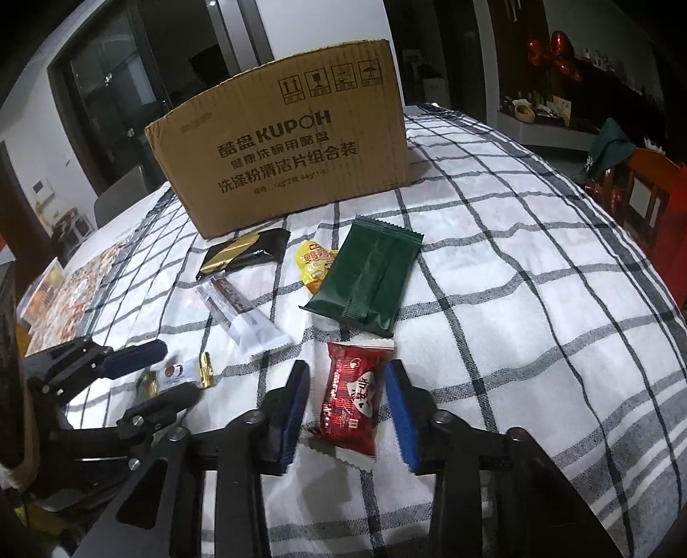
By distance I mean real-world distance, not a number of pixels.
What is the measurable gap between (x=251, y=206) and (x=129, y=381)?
0.203 metres

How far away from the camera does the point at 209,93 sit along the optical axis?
148 mm

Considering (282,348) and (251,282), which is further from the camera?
(251,282)

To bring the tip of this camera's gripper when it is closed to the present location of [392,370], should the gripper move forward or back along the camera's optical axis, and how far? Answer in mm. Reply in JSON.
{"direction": "back", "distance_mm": 24}

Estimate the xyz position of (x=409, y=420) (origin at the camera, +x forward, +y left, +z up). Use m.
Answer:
(0.076, -0.020, -0.040)

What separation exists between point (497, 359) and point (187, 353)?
0.670 feet

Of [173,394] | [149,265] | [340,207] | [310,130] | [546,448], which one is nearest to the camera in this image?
[546,448]

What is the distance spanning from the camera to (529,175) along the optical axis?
0.229 m

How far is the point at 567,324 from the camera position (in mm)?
119

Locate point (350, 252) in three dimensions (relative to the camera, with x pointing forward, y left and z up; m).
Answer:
(0.167, -0.002, 0.028)

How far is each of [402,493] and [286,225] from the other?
23.3cm

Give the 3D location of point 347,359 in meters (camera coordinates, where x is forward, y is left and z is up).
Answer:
(0.122, 0.000, -0.030)

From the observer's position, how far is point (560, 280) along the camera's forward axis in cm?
13.9

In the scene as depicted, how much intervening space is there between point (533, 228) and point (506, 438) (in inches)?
7.14

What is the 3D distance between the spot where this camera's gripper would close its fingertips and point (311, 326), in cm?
4.2

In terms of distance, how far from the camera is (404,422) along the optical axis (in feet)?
0.265

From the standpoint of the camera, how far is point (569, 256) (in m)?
0.149

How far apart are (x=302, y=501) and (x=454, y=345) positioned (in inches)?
4.35

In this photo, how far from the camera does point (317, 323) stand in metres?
0.161

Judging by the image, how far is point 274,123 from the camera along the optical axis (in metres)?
0.181

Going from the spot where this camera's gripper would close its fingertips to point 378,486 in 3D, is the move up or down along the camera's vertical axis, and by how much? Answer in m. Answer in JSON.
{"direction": "down", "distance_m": 0.048}

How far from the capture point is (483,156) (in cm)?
27.2

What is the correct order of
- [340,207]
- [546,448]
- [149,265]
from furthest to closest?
1. [149,265]
2. [340,207]
3. [546,448]

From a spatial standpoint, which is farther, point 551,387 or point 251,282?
point 251,282

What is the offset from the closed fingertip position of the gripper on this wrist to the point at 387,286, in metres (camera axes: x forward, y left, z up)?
(0.030, -0.023, 0.042)

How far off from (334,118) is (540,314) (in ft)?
0.688

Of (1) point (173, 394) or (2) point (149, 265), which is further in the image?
(2) point (149, 265)
